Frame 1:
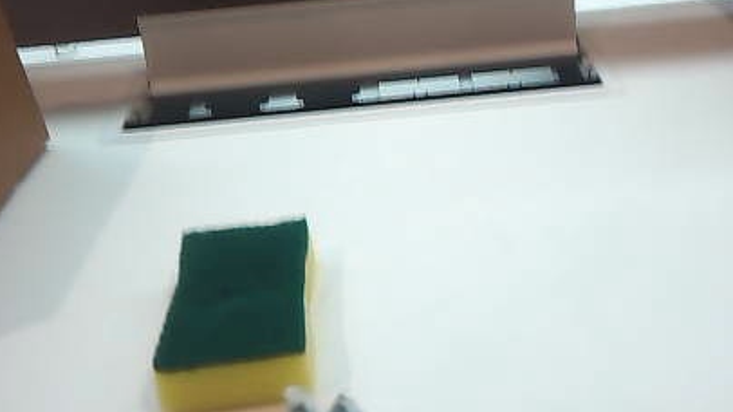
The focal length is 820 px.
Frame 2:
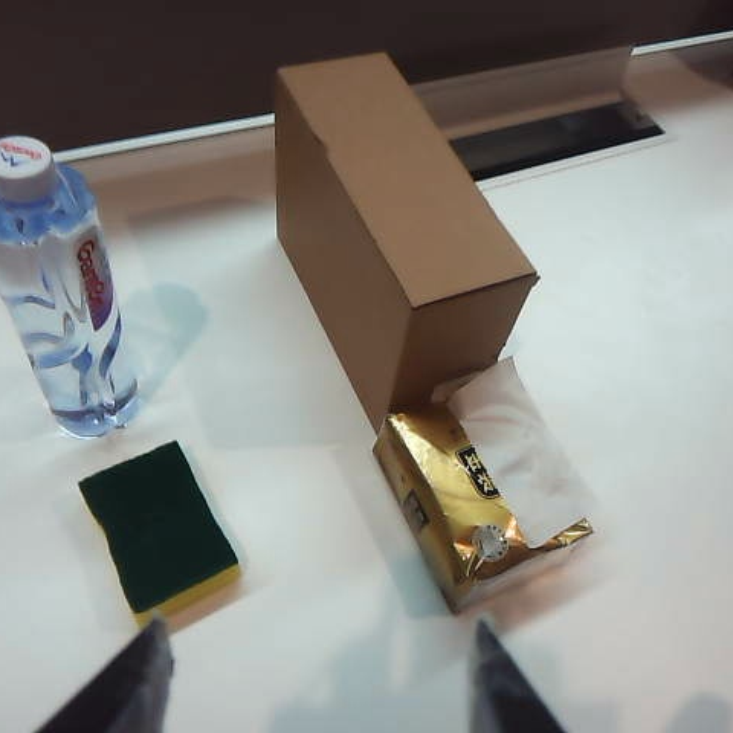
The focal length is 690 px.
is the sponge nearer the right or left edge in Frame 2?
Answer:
left
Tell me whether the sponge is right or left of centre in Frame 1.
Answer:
left
